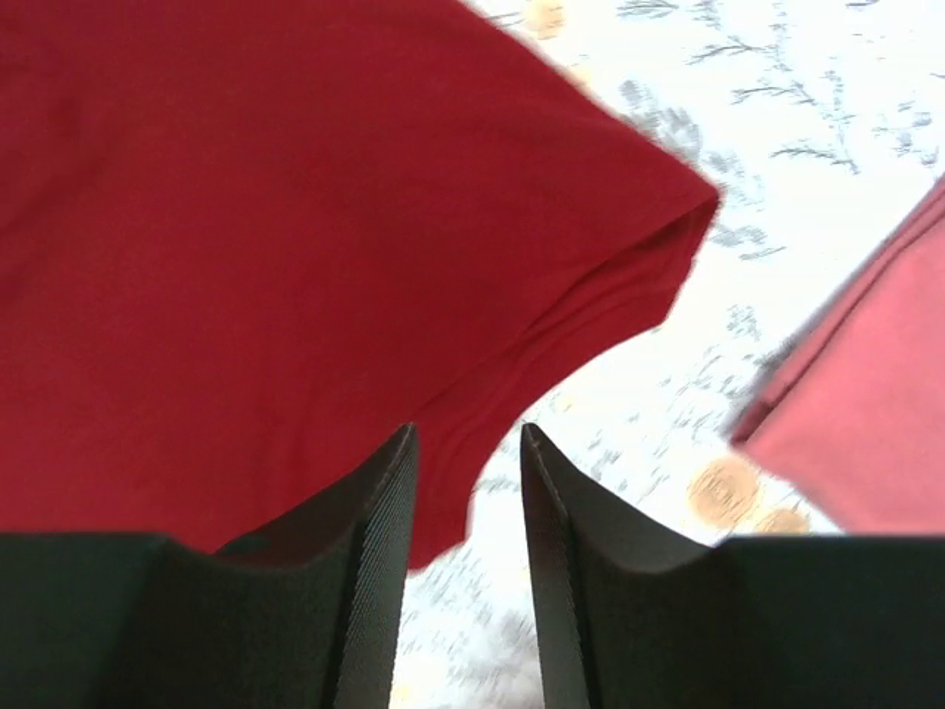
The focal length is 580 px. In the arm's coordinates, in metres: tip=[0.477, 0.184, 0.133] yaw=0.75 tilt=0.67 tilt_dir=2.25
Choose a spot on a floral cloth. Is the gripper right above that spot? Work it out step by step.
Floral cloth: pixel (805, 104)
Spot straight below the gripper: (456, 354)
Error right in the image ≈ 0.149 m
Error up in the image ≈ 0.107 m
Image right, in the arm's axes = (cos(yaw), sin(yaw)) = (cos(0.75), sin(0.75)) = (0.732, 0.682)
Image up, in the arm's axes = (-sin(yaw), cos(yaw)) = (-0.682, 0.732)
Move = error right × image right + error up × image up = 0.149 × (0.732, 0.682) + 0.107 × (-0.682, 0.732) = (0.036, 0.180) m
New position = tip + move = (0.477, 0.184) + (0.036, 0.180) = (0.513, 0.364) m
Length of the move = √(0.036² + 0.180²) = 0.184 m
Lined up (within 0.02 m)? 0.184 ≥ 0.02, so no
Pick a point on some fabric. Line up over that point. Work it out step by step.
Fabric: pixel (303, 228)
Spot straight below the gripper: (456, 354)
Error right in the image ≈ -0.064 m
Error up in the image ≈ 0.055 m
Image right, in the arm's axes = (cos(yaw), sin(yaw)) = (cos(0.75), sin(0.75)) = (0.732, 0.682)
Image up, in the arm's axes = (-sin(yaw), cos(yaw)) = (-0.682, 0.732)
Move = error right × image right + error up × image up = -0.064 × (0.732, 0.682) + 0.055 × (-0.682, 0.732) = (-0.084, -0.003) m
New position = tip + move = (0.477, 0.184) + (-0.084, -0.003) = (0.393, 0.181) m
Length of the move = √((-0.084)² + (-0.003)²) = 0.084 m
Already lined up (within 0.02 m)? 0.084 ≥ 0.02, so no
